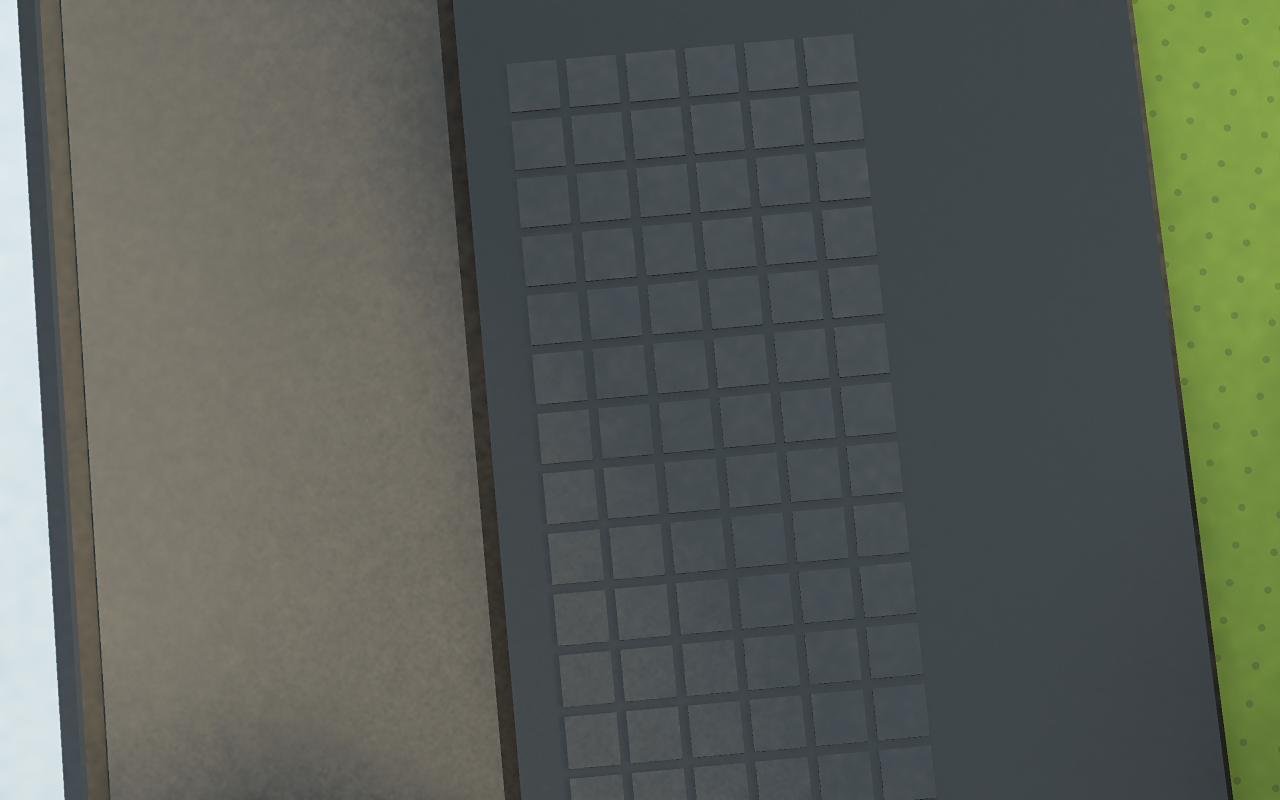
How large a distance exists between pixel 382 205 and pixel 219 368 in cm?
10.5

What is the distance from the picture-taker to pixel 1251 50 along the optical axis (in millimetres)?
1089

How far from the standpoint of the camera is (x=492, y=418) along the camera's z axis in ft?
3.450

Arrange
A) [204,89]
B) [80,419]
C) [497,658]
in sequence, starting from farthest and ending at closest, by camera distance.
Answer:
[497,658], [204,89], [80,419]

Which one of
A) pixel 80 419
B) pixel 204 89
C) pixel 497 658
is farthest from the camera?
pixel 497 658

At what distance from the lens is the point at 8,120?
76.65 inches

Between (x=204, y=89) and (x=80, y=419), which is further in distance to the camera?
(x=204, y=89)

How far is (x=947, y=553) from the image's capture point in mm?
1044

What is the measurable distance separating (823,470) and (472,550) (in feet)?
0.369

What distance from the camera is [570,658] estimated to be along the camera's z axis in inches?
40.79

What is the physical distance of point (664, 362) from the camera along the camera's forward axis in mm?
1054

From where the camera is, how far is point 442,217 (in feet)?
3.441

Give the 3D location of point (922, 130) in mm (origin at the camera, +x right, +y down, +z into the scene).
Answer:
(90, -86, 1070)

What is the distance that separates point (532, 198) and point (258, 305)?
0.134m

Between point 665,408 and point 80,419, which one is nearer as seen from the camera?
point 80,419

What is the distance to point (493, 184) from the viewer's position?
1.066 meters

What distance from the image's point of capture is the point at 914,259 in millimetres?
1062

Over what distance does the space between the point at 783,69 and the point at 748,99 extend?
0.015 metres

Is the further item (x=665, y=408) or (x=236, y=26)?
(x=665, y=408)

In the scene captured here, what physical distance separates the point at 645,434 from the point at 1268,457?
0.197 metres

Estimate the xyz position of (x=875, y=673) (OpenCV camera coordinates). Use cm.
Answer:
(7.2, 8.4, 103.6)

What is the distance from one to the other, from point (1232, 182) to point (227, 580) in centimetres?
36.1

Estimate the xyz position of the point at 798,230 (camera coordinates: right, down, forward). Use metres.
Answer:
(0.050, -0.053, 1.063)
